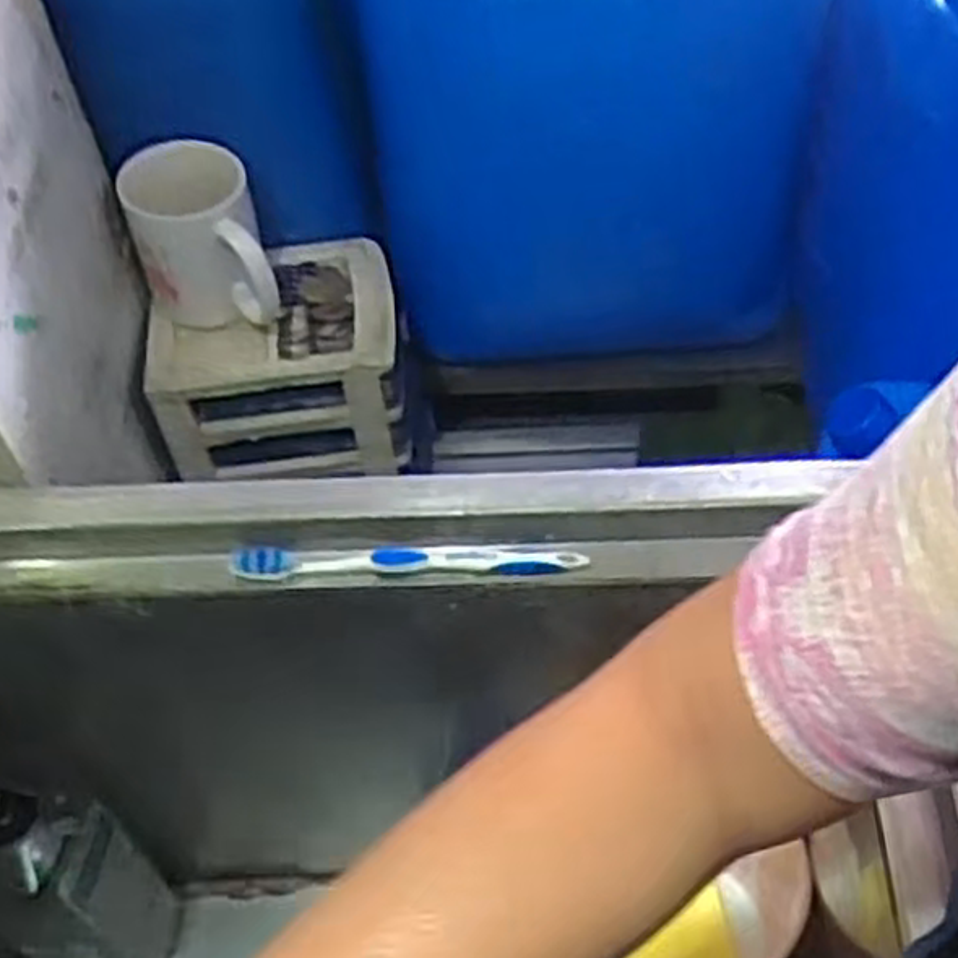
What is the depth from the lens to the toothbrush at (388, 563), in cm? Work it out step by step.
Edges: (231, 563), (588, 563)
Real span parallel to the image plane ≈ 18.0 cm
Apparent span = 588 − 231 = 357 px
Focal length ≈ 1190 px
Distance from the camera = focal length × real span ÷ apparent span = 1190 × 18.0 ÷ 357 = 60.0 cm
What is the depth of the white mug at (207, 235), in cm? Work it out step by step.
Edges: (169, 141), (222, 329)
Real span parallel to the image plane ≈ 12.9 cm
Apparent span = √((222 − 169)² + (329 − 141)²) = 195 px
Distance from the camera = focal length × real span ÷ apparent span = 1190 × 12.9 ÷ 195 = 78.7 cm
